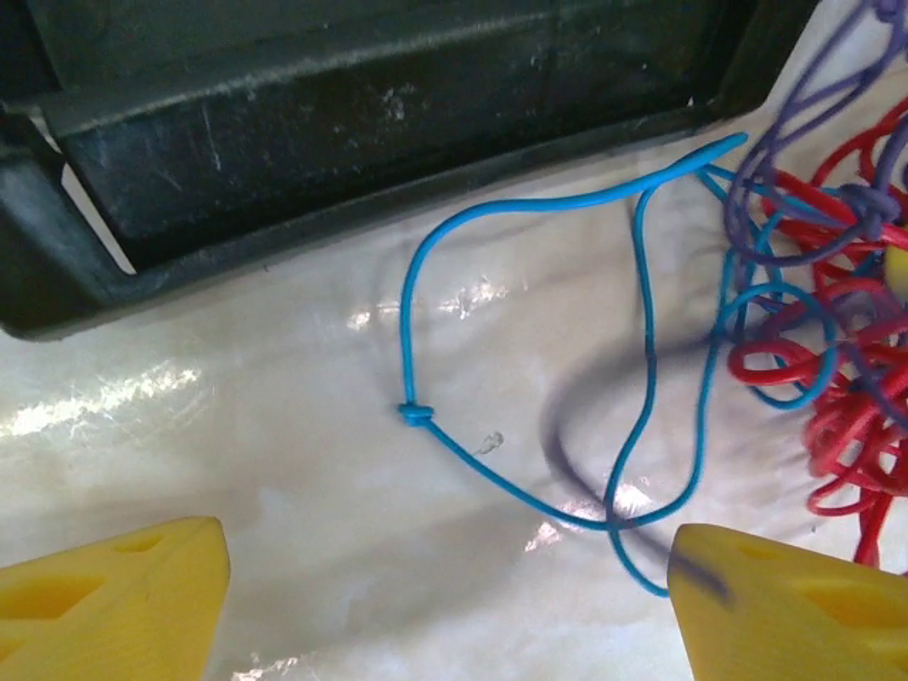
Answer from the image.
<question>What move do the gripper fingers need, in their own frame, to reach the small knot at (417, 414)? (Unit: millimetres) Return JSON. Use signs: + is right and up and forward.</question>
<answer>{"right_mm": -6, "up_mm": 12, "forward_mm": 23}</answer>
